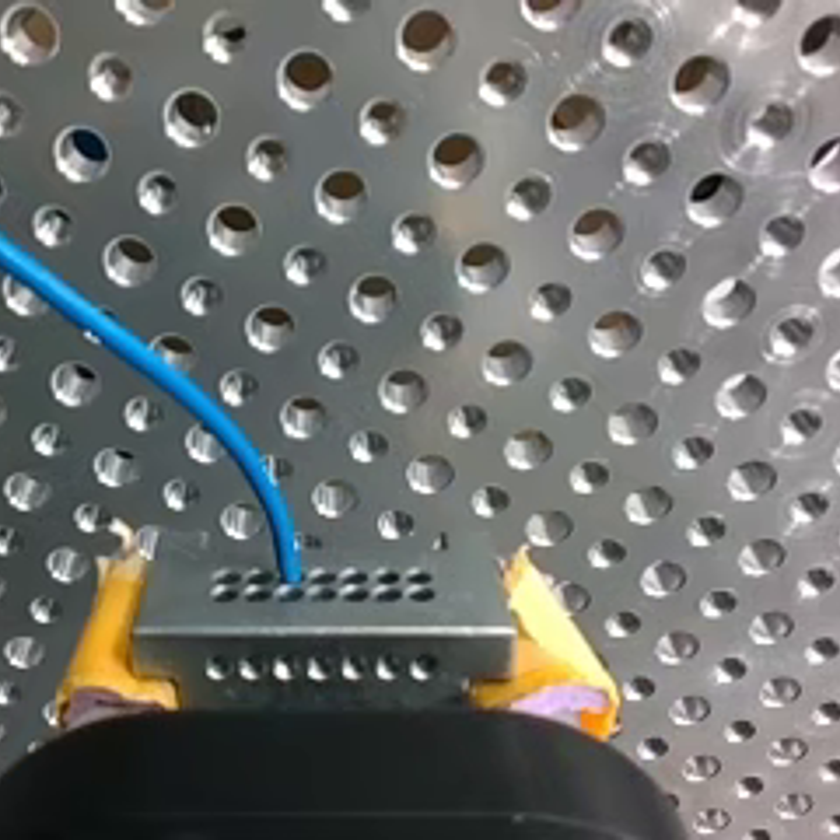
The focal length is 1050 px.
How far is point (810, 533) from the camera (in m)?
0.217
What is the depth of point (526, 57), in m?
0.169
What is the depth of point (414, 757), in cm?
7.9
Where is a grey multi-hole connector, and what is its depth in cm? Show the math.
Pixel: (369, 638)
Edges: (138, 621), (509, 621)
Size in pixels = 509 - 138 = 371 px
True size ≈ 4.0 cm
Depth = focal length * true size / size in pixels = 1050 * 4.0 / 371 = 11.3 cm
